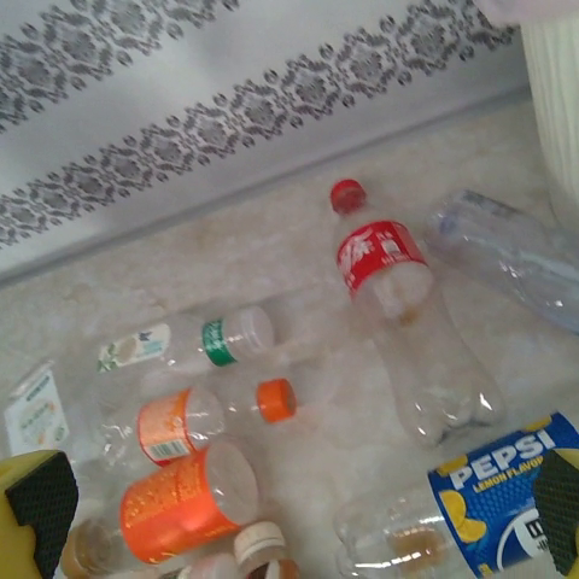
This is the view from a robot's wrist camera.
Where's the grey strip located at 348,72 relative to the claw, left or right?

Right.

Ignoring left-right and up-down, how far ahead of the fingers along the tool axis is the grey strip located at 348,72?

441 mm.

